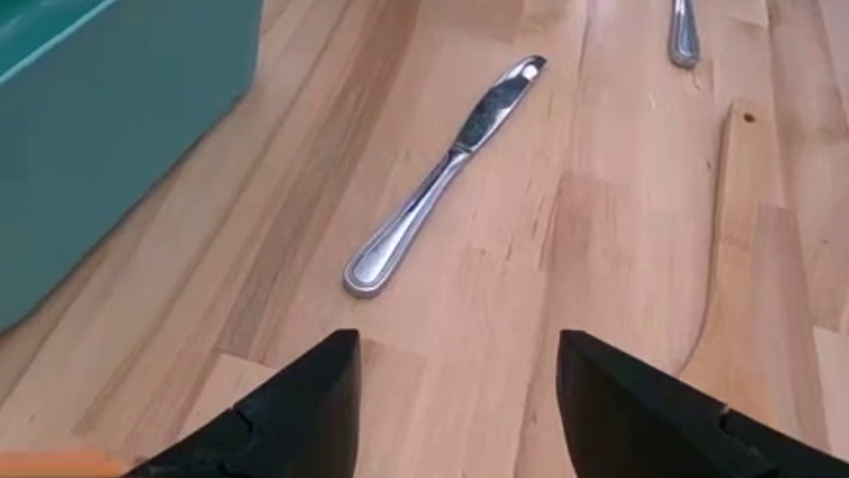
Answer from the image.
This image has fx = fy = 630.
> In an unaltered print of this photo, which half, right or left, should you tell a friend to check for the part of the teal bin at (18, 34)?
Left
> Ignoring the half of the frame that the part of the teal bin at (18, 34) is in, which half remains to look at, right or left?
Right
